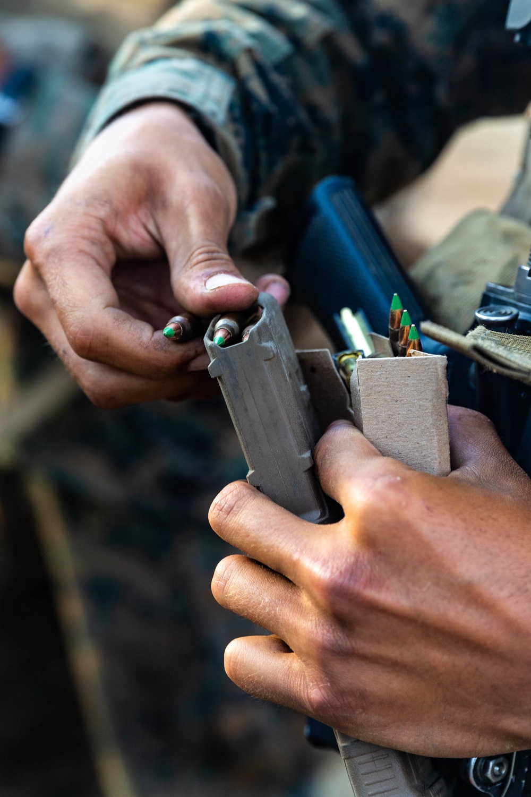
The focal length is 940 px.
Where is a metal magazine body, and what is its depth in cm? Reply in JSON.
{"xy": [272, 413], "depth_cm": 35.4}
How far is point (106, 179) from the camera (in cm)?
45.6
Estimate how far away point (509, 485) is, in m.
0.345
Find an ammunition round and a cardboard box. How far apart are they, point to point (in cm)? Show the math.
Ammunition round: pixel (394, 322), depth ≈ 39.0 cm
Cardboard box: pixel (404, 410), depth ≈ 34.5 cm
Difference in the image plane ≈ 3.6 cm
Depth difference = 39.0 − 34.5 = 4.5 cm
Total distance = √(difference in the image plane² + depth difference²) = √(3.6² + 4.5²) = 5.8 cm
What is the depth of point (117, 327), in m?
0.408
